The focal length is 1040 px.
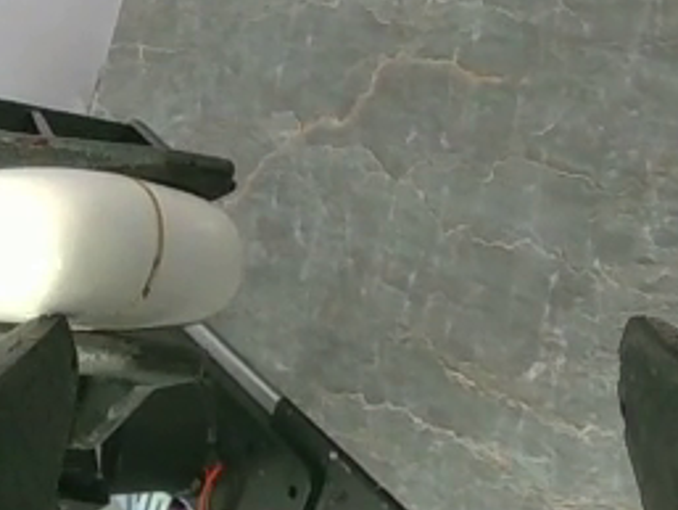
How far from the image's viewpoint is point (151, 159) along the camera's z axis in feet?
0.546

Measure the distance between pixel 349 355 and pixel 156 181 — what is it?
1.060 ft

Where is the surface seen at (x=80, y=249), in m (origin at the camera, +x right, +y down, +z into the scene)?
(-0.036, -0.001, 0.146)

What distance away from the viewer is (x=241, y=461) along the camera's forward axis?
20.56 inches

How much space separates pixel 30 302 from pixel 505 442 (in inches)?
11.29

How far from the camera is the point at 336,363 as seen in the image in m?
0.489

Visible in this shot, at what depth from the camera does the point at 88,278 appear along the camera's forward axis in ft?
0.484

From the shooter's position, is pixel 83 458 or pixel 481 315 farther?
pixel 83 458

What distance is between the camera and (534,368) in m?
0.399

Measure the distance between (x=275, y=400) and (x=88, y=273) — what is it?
38.0 cm

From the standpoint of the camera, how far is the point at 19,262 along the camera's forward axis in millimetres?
148

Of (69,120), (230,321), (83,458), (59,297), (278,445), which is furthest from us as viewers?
(230,321)

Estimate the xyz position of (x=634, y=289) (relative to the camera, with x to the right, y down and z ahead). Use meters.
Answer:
(0.105, 0.012, 0.367)

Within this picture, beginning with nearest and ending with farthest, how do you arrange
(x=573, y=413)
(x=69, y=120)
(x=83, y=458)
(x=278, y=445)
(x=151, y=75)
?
1. (x=69, y=120)
2. (x=573, y=413)
3. (x=83, y=458)
4. (x=278, y=445)
5. (x=151, y=75)

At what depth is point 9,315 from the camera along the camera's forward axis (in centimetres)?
15.6

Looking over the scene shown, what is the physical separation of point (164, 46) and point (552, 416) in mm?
365

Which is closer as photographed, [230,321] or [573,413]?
[573,413]

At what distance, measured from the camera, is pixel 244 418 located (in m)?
0.523

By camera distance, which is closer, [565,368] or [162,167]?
[162,167]

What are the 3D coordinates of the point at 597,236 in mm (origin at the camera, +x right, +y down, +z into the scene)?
(96, -7, 381)

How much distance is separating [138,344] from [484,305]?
10.75 inches

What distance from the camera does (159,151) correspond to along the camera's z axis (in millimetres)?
169

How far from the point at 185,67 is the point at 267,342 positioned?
187mm
